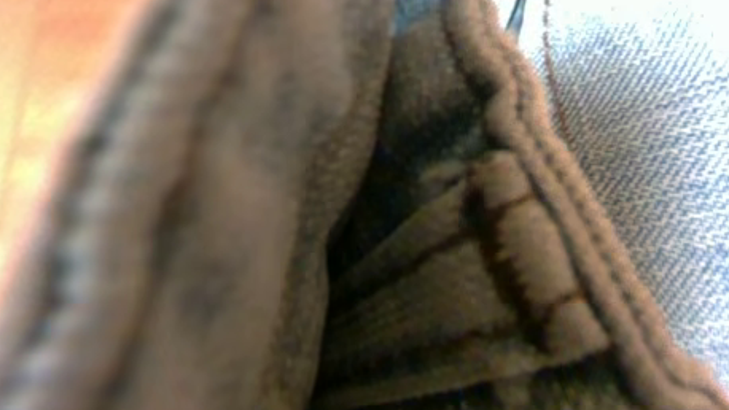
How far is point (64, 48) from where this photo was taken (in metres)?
0.525

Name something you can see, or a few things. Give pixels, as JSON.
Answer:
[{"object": "denim", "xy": [486, 215]}]

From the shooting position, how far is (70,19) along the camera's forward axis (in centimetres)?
52.5

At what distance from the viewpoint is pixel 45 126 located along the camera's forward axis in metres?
0.529

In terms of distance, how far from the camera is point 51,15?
21.09 inches

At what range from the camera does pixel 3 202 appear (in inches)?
21.50
